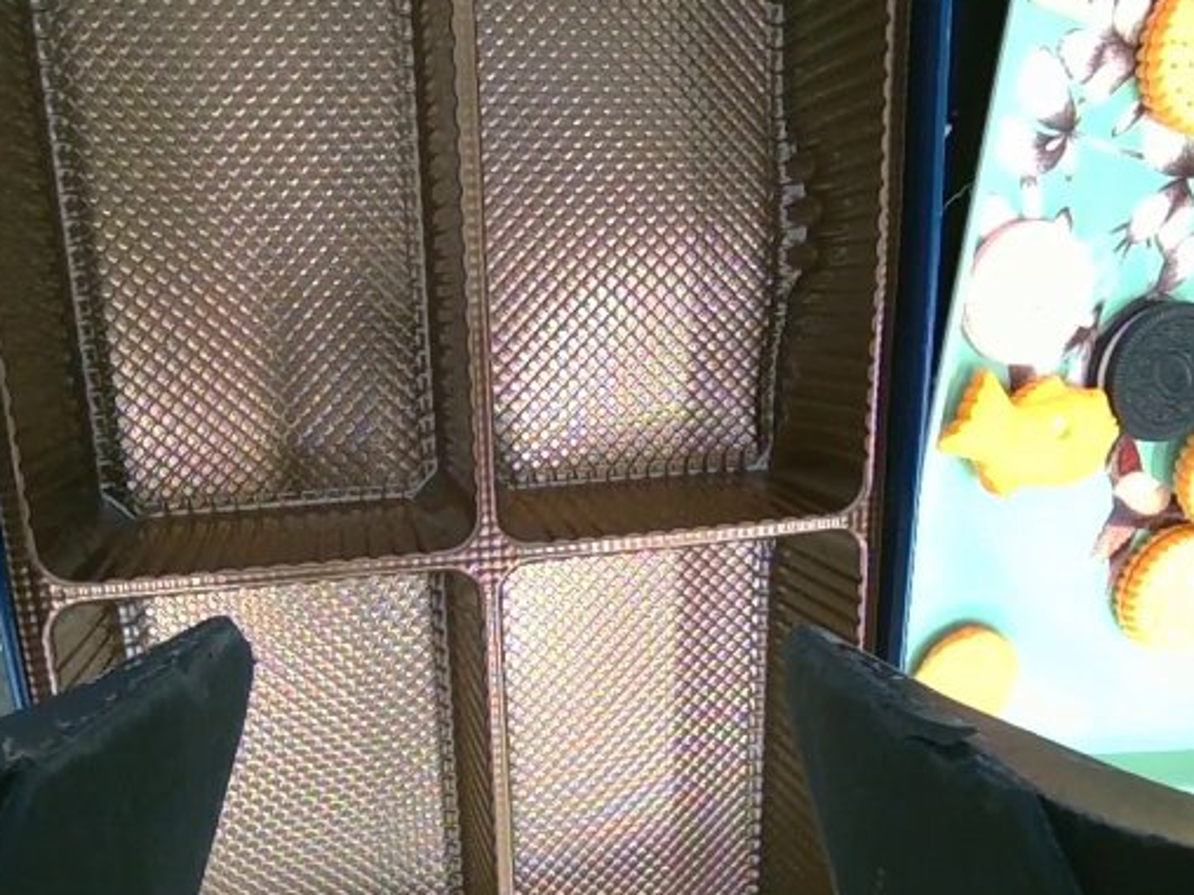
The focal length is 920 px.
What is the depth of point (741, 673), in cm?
29.1
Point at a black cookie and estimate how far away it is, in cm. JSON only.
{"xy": [1164, 355], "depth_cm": 29.5}
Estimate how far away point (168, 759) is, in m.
0.115
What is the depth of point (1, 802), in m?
0.079
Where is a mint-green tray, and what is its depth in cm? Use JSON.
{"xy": [1190, 719], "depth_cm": 36.2}
